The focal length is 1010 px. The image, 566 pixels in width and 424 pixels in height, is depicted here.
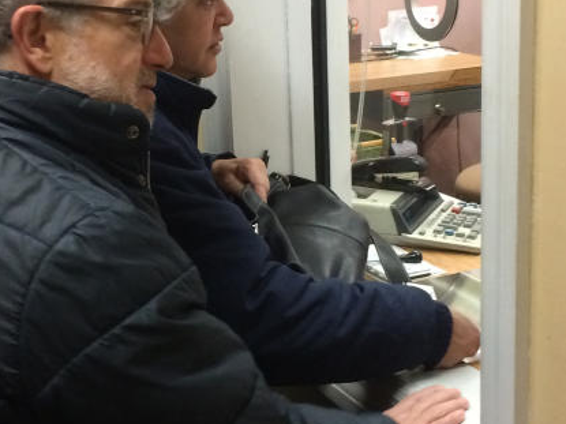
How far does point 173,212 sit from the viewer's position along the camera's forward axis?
3.95 ft

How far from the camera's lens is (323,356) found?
49.2 inches

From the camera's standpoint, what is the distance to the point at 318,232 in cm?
147

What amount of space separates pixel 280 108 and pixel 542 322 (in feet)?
2.77

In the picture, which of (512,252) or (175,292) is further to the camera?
(512,252)

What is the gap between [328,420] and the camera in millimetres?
1079

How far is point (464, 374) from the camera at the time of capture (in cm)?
137

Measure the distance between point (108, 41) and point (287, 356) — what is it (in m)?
0.46

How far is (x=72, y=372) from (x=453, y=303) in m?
0.84

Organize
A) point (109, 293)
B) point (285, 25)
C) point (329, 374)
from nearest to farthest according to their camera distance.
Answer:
point (109, 293) < point (329, 374) < point (285, 25)

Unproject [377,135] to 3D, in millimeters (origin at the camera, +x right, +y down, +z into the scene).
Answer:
(187, -152, 2001)

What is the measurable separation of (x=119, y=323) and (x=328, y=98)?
109 centimetres

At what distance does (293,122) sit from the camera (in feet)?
6.04

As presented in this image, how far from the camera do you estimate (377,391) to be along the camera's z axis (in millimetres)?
1411

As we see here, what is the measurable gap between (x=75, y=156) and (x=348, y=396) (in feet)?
2.24

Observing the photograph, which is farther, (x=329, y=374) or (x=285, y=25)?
(x=285, y=25)

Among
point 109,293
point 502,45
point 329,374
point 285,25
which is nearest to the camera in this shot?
point 109,293

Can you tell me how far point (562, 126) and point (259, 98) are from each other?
85 centimetres

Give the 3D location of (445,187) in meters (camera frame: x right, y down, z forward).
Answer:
(0.32, -0.05, 1.99)

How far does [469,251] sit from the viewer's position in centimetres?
171

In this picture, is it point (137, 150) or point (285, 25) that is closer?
point (137, 150)

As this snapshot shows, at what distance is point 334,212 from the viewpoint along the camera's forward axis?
1.51 meters

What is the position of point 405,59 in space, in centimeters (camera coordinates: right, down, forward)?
(24, -30, 195)
